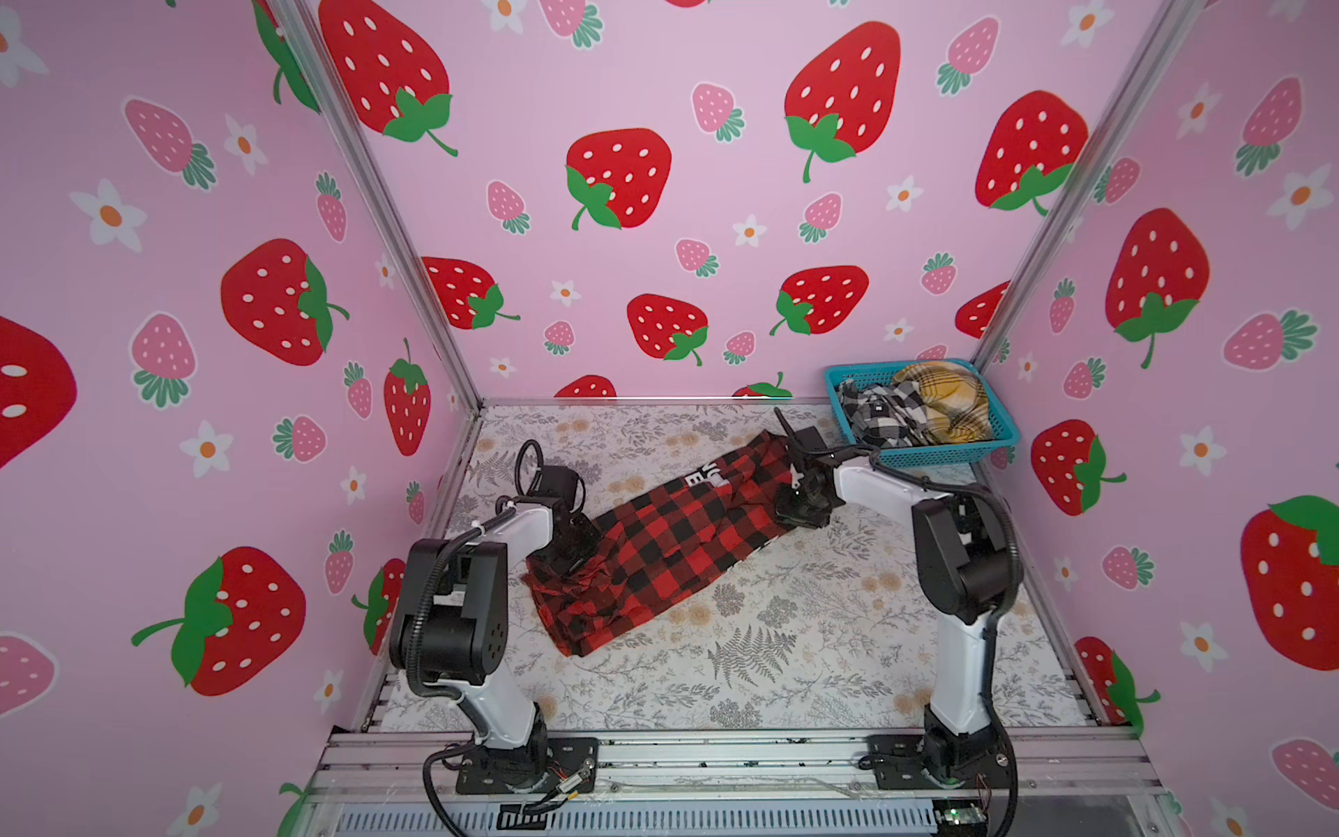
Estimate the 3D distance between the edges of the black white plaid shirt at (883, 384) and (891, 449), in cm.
18.0
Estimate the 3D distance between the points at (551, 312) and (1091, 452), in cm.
104.3
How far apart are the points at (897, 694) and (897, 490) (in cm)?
40.0
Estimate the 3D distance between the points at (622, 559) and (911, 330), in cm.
79.4
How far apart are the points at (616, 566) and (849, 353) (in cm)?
71.3
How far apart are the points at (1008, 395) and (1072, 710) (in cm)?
61.5
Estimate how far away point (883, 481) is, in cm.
66.5
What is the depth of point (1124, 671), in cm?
79.1
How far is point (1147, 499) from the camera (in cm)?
84.6
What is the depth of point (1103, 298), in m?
0.833
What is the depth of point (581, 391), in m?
1.262
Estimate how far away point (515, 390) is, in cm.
123.5
